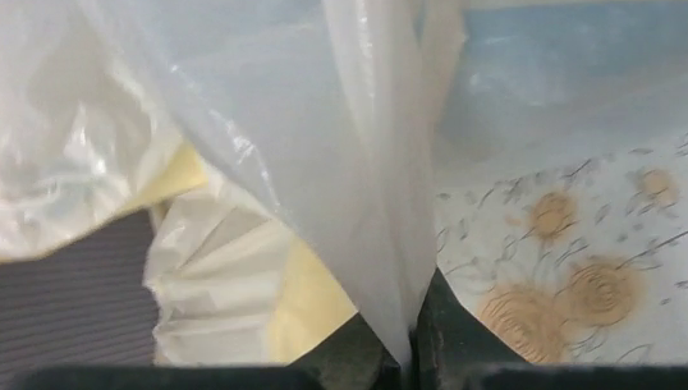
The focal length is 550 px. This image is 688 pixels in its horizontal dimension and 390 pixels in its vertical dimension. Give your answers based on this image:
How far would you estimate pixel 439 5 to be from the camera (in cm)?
20.7

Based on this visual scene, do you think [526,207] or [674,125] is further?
[526,207]

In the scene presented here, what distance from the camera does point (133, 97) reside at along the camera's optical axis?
22.5cm

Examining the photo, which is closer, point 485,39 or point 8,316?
point 485,39

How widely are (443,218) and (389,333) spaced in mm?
179

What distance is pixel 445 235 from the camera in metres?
0.266

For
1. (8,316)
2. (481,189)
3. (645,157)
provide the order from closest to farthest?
(645,157), (481,189), (8,316)

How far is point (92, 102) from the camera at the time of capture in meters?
0.218

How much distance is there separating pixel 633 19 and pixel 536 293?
0.121m

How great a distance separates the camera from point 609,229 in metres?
0.223

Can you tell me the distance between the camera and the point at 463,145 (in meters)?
0.241

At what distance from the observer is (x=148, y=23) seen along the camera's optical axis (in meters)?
0.199

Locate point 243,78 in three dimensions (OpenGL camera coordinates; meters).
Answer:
(-0.033, 0.039, -0.191)

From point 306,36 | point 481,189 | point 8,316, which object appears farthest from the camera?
point 8,316

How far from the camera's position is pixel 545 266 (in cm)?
23.7

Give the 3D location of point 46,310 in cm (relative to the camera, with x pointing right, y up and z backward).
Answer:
(-16.3, -6.4, -32.8)

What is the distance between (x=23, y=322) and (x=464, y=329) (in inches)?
11.77

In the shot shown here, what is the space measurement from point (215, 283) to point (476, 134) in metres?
0.143

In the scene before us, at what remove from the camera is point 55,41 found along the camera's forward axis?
21.0 cm

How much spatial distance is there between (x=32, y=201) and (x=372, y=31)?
0.460 feet

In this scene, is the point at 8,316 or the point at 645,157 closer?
the point at 645,157

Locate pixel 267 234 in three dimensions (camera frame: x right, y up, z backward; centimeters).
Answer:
(-3.3, -1.8, -25.8)

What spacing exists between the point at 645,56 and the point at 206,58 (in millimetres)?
162
